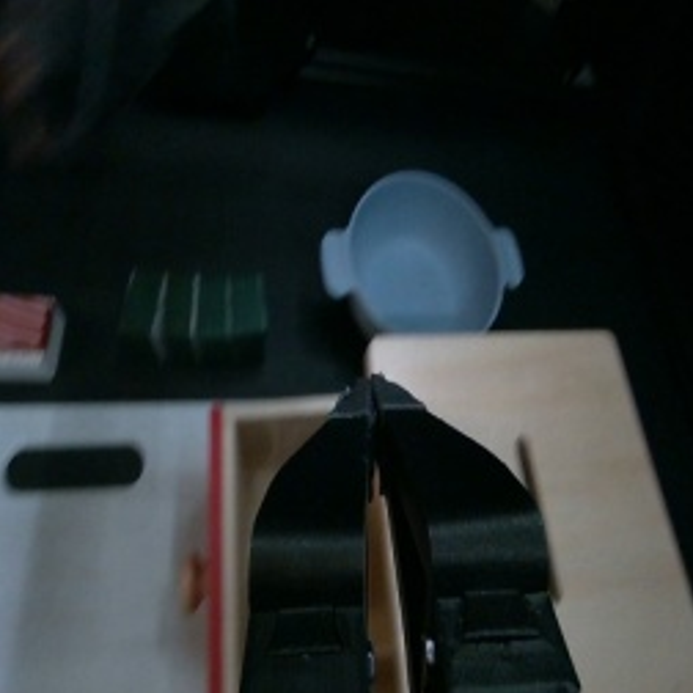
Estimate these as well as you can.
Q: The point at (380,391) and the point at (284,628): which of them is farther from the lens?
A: point at (380,391)
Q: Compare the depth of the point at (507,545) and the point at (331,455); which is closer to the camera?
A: point at (507,545)
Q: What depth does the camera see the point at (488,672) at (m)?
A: 0.064
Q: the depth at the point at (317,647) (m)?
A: 0.067
